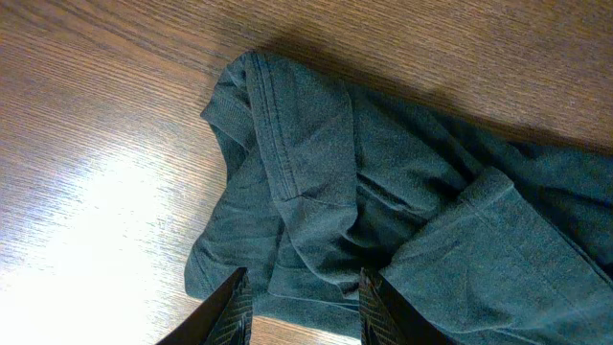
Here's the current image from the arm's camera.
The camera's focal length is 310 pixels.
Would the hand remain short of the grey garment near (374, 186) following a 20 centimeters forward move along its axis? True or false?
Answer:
false
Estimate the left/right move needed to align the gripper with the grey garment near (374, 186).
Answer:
3.8 centimeters right
